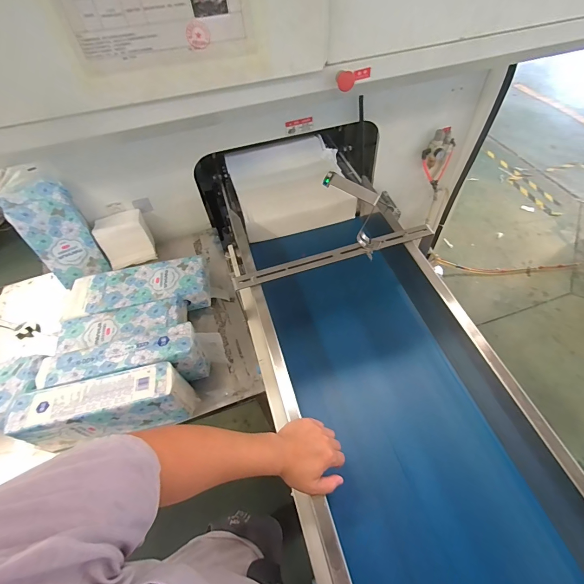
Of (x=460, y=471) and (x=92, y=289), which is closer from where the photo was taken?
(x=460, y=471)

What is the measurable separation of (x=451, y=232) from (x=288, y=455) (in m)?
2.353

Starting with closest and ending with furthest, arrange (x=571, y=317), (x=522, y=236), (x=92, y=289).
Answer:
(x=92, y=289) → (x=571, y=317) → (x=522, y=236)

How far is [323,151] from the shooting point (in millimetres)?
1254

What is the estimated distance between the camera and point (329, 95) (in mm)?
1039

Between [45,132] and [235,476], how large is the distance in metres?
0.741

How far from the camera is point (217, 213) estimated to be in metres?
1.645

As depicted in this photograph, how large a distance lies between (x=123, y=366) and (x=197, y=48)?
69.4 centimetres

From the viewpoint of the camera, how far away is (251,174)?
115.0 centimetres

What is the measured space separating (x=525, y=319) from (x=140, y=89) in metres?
2.062

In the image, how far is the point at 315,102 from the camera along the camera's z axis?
1050mm

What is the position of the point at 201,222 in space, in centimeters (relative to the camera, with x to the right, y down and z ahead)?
(-35.8, -27.7, 128.4)

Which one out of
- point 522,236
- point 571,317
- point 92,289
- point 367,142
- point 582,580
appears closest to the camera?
point 582,580

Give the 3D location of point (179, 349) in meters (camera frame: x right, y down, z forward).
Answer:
(-0.276, 0.141, 0.801)

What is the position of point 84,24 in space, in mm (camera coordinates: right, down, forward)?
(-348, -449, 551)

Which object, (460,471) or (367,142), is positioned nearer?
(460,471)

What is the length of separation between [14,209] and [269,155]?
2.652ft

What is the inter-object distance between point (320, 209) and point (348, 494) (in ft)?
2.714

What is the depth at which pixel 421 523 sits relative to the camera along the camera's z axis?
0.629 m

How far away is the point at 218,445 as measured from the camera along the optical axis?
475mm

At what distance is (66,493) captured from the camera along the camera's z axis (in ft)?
0.890

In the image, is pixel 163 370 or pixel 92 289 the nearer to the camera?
pixel 163 370

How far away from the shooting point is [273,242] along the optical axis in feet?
3.670
